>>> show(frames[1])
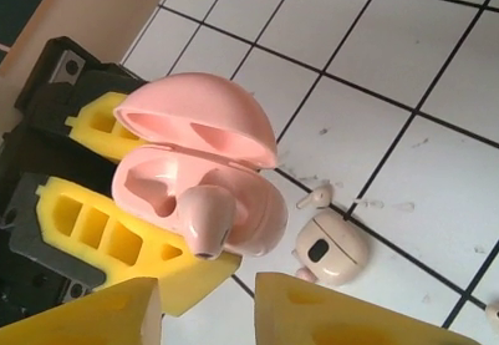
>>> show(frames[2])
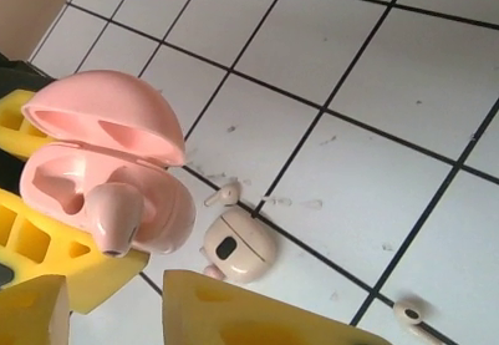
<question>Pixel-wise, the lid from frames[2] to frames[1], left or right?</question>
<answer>right</answer>
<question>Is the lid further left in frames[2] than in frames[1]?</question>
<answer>yes</answer>
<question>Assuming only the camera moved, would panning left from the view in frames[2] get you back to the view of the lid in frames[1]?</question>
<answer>yes</answer>
